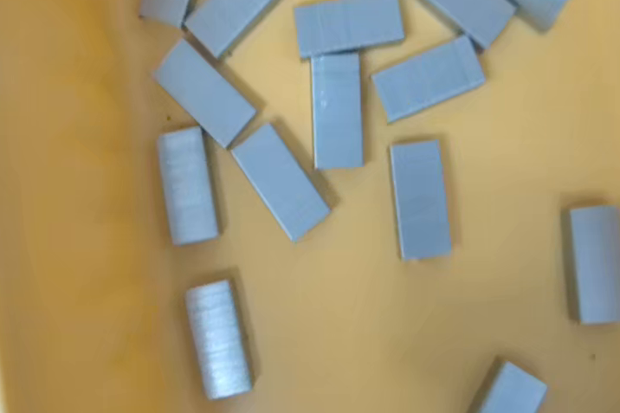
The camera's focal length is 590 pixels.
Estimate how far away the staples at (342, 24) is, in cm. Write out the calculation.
Real size ≈ 2.7 cm
Edge pixels: (298, 33), (400, 14)
Size in pixels = sqrt((400 - 298)^2 + (33 - 14)^2) = 104 px
Distance from the camera = focal length * real size / size in pixels = 590 * 2.7 / 104 = 15.3 cm
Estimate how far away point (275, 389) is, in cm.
15.3
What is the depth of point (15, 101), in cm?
10.8
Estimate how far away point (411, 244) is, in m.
0.150
